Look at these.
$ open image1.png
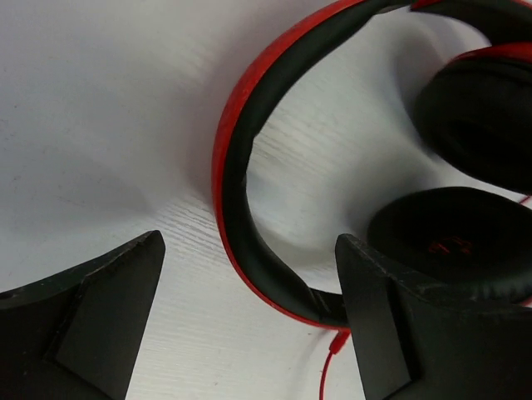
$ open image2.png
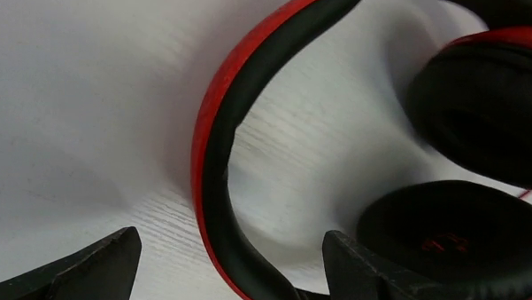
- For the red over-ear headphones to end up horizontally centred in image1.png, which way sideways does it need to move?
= left
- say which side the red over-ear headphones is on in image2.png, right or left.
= right
